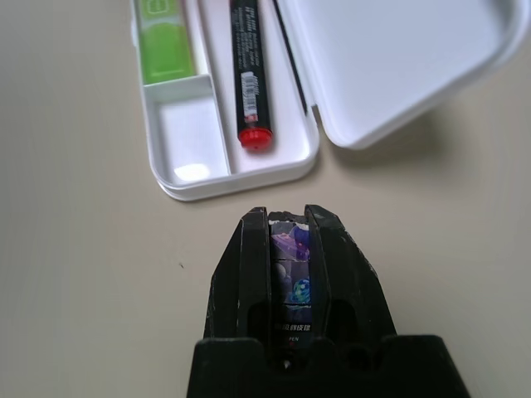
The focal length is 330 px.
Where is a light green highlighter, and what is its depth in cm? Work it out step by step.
Position in the image: (164, 49)
Endpoints: (140, 42), (187, 35)
Apparent size = sqrt((187 - 140)**2 + (42 - 35)**2) = 48 px
True size ~ 2.6 cm
Distance = focal length * true size / apparent size = 330 * 2.6 / 48 = 17.9 cm
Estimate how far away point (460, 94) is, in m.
0.186
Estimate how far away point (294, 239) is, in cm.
10.3
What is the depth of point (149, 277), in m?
0.158
